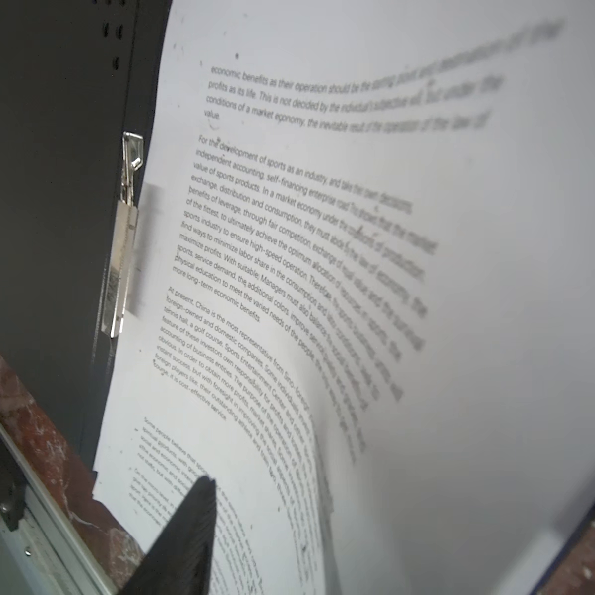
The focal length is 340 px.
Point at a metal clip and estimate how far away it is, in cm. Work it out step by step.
Pixel: (127, 211)
Edges: (111, 337), (134, 134)
Apparent size = √((134 − 111)² + (337 − 134)²) = 204 px
Physical size ≈ 11.8 cm
Distance = focal length × physical size / apparent size = 340 × 11.8 / 204 = 19.7 cm
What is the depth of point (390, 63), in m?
0.11
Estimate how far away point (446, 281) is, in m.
0.11
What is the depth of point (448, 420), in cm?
11.5
